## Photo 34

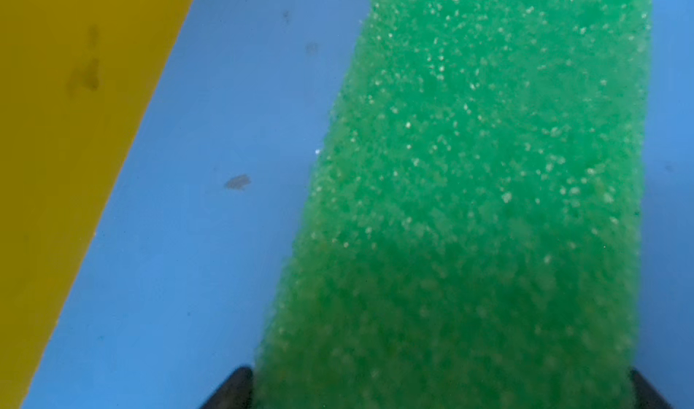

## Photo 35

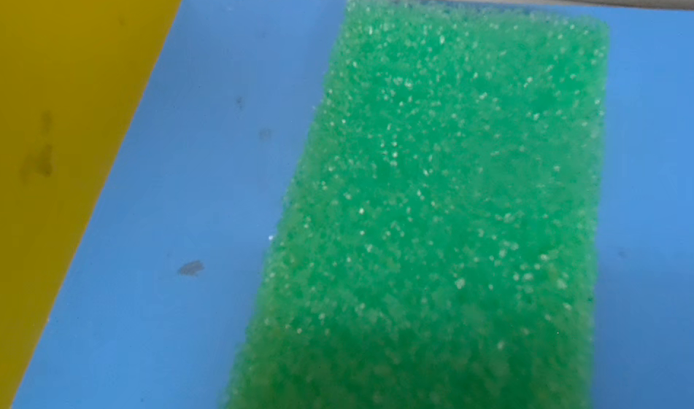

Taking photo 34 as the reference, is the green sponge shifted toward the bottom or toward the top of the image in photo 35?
toward the bottom
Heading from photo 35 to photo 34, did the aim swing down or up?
down
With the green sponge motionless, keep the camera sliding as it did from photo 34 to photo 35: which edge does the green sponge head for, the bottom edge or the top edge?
the bottom edge
